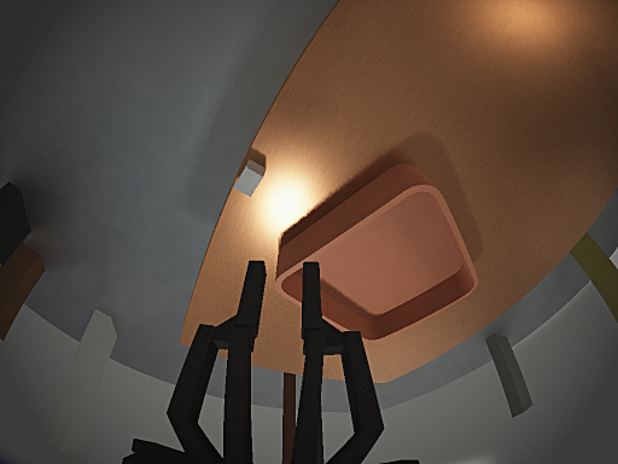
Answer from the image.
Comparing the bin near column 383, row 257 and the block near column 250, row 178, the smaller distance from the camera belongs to the block.
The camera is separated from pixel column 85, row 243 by forty-five inches.
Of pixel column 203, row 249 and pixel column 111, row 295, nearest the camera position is pixel column 203, row 249.
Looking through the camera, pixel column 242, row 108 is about thirty-one inches away.
